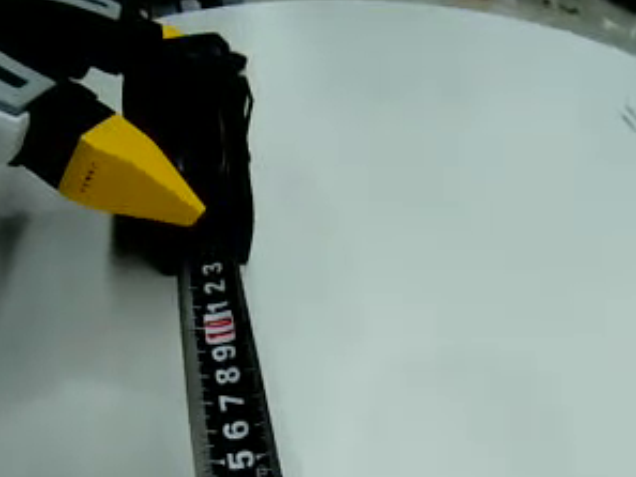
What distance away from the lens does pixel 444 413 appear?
144 millimetres

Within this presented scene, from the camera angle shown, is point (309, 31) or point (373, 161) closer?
point (373, 161)

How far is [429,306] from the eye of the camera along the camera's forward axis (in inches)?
6.90

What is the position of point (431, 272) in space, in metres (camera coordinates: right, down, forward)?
(0.048, 0.013, 0.188)

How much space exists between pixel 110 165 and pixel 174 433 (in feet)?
0.304

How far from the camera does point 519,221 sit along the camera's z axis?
21.8 cm

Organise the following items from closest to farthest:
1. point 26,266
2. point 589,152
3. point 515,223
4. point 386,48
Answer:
1. point 26,266
2. point 515,223
3. point 589,152
4. point 386,48

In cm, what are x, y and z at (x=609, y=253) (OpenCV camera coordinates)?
(15.8, -0.3, 21.2)

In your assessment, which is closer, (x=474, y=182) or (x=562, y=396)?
(x=562, y=396)

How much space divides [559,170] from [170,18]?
17.72 inches

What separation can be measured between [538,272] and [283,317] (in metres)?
0.120

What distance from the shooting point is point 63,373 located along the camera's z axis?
14.5cm

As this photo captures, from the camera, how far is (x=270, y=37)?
0.372 metres

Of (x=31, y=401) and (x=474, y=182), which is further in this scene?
(x=474, y=182)

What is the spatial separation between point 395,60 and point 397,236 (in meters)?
0.199

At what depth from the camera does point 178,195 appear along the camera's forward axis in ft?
0.497

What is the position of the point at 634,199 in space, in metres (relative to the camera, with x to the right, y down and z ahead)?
(0.212, -0.042, 0.254)

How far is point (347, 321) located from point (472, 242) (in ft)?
0.250

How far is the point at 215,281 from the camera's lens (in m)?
0.156

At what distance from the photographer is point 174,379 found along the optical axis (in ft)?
0.480

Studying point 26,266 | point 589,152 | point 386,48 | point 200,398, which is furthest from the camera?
point 386,48

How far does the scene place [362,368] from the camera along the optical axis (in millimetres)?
154

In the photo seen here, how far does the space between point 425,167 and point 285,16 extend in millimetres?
280
